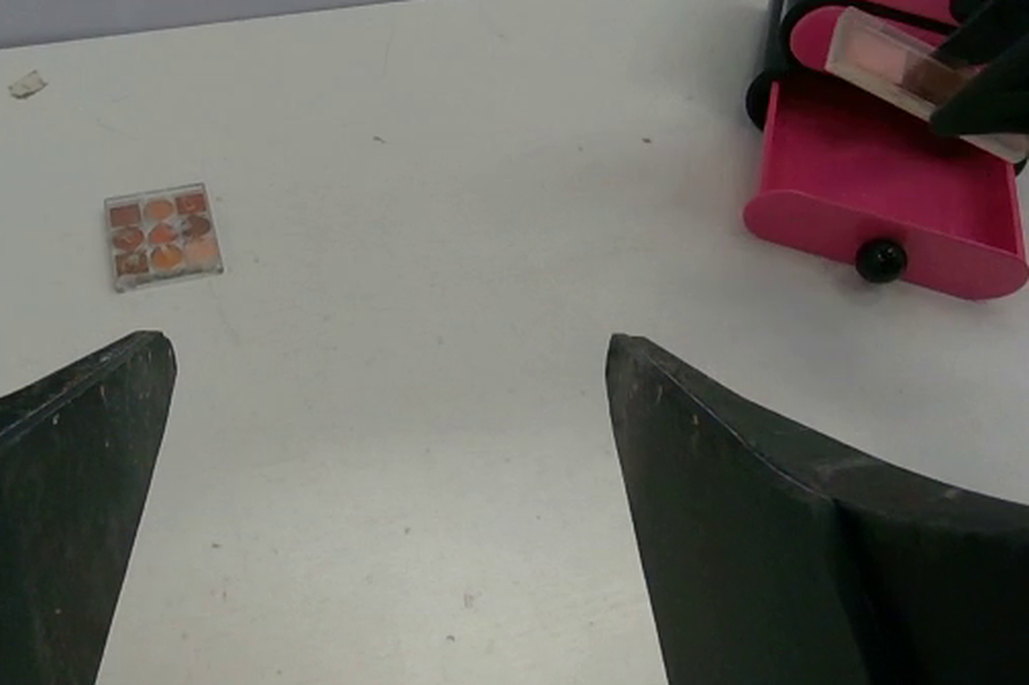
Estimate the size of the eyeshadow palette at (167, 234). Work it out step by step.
True size ~ 6.4 cm
Endpoints: (111, 245), (213, 226)
Size in pixels = sqrt((213 - 111)**2 + (245 - 226)**2) = 104 px
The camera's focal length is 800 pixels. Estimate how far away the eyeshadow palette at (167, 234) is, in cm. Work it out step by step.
Depth = focal length * true size / size in pixels = 800 * 6.4 / 104 = 49.2 cm
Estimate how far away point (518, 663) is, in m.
0.37
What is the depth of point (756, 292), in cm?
52.2
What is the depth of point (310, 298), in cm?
49.1
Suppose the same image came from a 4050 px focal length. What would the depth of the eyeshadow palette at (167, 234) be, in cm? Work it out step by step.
Depth = focal length * true size / size in pixels = 4050 * 6.4 / 104 = 249.2 cm
